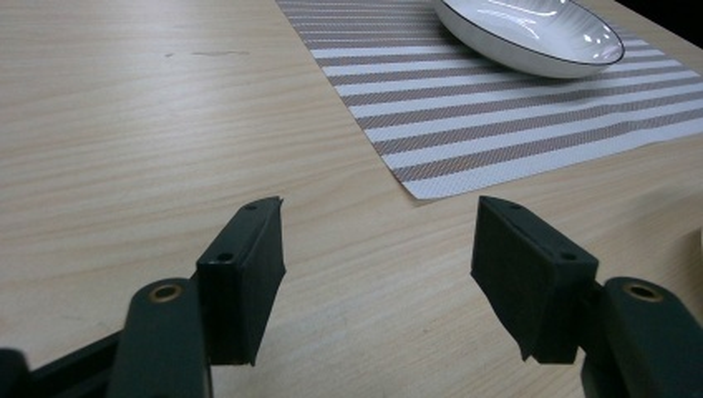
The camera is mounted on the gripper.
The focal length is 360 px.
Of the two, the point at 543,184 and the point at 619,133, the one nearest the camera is the point at 543,184.
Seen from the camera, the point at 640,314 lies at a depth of 6 centimetres.
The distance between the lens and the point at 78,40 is 22 centimetres.
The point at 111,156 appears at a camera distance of 17 centimetres.
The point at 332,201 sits 18 centimetres from the camera.
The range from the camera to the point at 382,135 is 22 centimetres.
